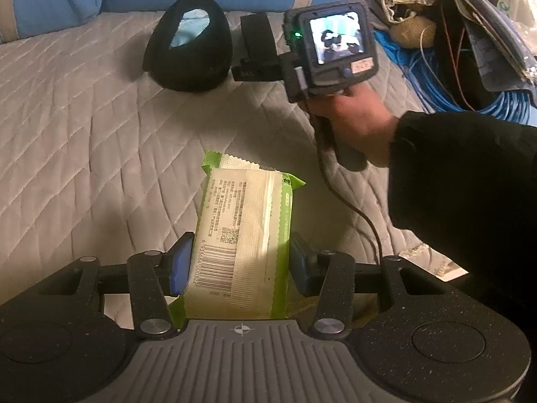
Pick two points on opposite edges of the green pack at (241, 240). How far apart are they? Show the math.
Physical size ≈ 4.4 cm
Edge pixels: (194, 235), (288, 246)
Apparent size = √((288 - 194)² + (246 - 235)²) = 95 px
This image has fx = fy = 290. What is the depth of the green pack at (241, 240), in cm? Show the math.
Depth = focal length · physical size / apparent size = 290 · 4.4 / 95 = 13.4 cm
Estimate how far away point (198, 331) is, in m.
0.061
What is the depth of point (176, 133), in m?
0.354
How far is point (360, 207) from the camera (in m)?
0.338
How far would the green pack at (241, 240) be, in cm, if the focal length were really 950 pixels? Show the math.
Depth = focal length · physical size / apparent size = 950 · 4.4 / 95 = 44.0 cm
